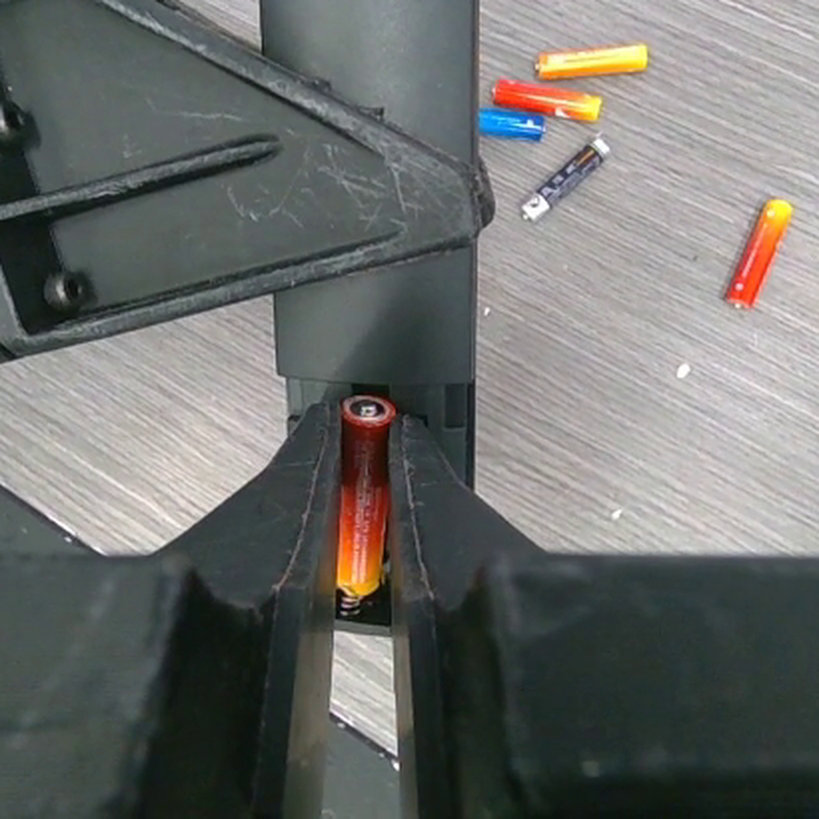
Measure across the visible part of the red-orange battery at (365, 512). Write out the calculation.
Real size ≈ 3.5 cm
Endpoints: (363, 596), (368, 396)
Size in pixels = √((368 - 363)² + (596 - 396)²) = 200 px
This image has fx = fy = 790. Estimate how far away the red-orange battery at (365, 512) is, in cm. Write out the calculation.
Distance = focal length · real size / size in pixels = 790 · 3.5 / 200 = 13.8 cm
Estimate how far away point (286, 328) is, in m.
0.14
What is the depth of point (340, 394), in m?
0.15
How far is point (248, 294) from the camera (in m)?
0.13
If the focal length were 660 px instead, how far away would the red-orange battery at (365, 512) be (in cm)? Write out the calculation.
Distance = focal length · real size / size in pixels = 660 · 3.5 / 200 = 11.6 cm
